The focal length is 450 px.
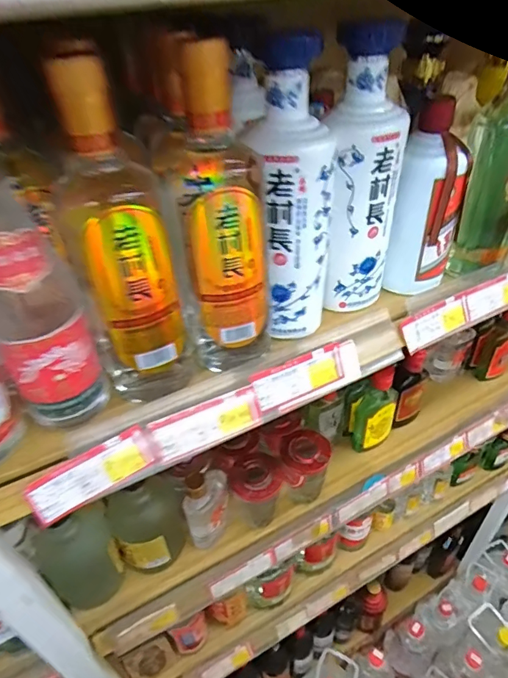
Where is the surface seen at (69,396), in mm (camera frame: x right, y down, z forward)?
(-141, 44, 346)

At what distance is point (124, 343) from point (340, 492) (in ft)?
1.391

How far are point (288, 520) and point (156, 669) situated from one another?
0.360 metres

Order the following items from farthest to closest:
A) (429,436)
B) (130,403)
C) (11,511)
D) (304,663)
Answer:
(304,663)
(429,436)
(130,403)
(11,511)

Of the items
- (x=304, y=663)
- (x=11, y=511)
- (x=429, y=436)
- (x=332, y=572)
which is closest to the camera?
(x=11, y=511)

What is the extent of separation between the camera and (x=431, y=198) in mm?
421

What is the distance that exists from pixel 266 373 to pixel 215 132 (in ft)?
0.665

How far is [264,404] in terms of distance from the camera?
1.341 ft

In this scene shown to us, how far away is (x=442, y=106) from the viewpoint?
0.409 m

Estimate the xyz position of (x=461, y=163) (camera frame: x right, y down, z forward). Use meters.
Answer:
(0.188, -0.159, 0.410)

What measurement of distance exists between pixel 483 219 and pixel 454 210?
0.053m

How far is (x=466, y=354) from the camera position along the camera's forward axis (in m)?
0.799

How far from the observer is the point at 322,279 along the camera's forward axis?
1.370 ft

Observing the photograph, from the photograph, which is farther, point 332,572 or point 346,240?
point 332,572

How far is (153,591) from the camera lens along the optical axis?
0.560 meters

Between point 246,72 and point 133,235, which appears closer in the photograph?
point 133,235

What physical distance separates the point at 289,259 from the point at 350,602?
110.8cm

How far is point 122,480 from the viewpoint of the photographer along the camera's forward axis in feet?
1.206

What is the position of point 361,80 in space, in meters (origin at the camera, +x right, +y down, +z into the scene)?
(0.085, -0.204, 0.358)

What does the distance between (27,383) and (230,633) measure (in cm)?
66.1

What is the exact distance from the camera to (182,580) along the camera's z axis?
22.55 inches

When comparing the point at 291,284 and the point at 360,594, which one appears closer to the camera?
the point at 291,284

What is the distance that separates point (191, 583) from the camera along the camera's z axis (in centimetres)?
57.2
